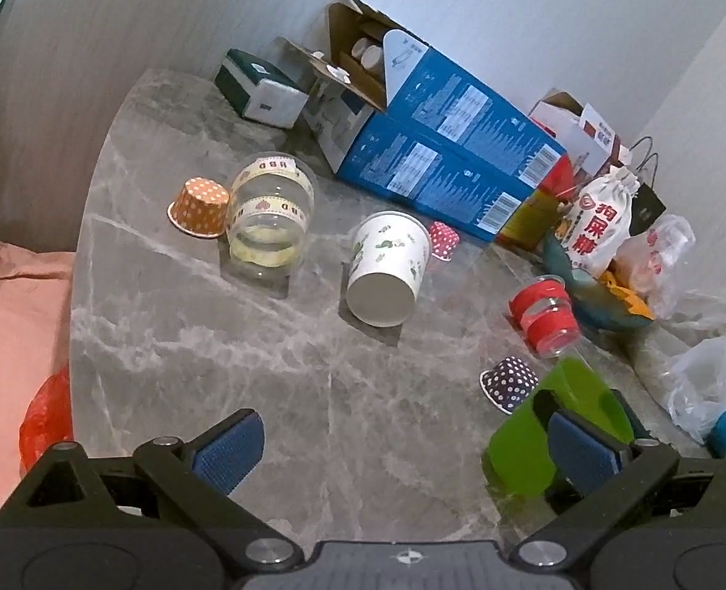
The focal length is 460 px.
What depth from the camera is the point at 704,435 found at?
568 mm

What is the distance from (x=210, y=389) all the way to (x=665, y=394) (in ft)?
2.094

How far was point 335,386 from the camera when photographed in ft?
0.919

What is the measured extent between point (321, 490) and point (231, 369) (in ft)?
0.267

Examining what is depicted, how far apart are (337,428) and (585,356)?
440 millimetres

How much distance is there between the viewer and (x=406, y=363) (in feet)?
1.115

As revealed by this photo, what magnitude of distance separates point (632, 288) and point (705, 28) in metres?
0.895

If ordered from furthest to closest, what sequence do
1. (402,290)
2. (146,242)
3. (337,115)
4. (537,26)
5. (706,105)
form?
(706,105) → (537,26) → (337,115) → (402,290) → (146,242)

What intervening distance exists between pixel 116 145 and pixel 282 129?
0.297m

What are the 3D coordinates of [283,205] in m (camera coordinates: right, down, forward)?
(-0.054, -0.060, 0.304)

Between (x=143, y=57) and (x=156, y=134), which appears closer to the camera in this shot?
(x=156, y=134)

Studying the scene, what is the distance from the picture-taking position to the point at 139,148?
0.372 m

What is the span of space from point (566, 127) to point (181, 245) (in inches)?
31.63

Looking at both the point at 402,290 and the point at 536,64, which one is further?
the point at 536,64

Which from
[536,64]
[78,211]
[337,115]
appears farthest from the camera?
[536,64]

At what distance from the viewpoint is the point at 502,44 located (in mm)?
769

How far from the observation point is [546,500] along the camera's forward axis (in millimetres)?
286

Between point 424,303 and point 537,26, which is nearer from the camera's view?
point 424,303

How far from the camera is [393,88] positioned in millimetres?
501

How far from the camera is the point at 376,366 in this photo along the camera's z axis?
0.318m

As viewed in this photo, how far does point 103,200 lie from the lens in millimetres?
291

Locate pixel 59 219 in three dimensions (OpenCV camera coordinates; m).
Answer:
(-0.541, -0.136, 0.683)

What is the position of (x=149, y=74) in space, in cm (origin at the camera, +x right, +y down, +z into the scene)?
(-30.0, -30.3, 53.6)
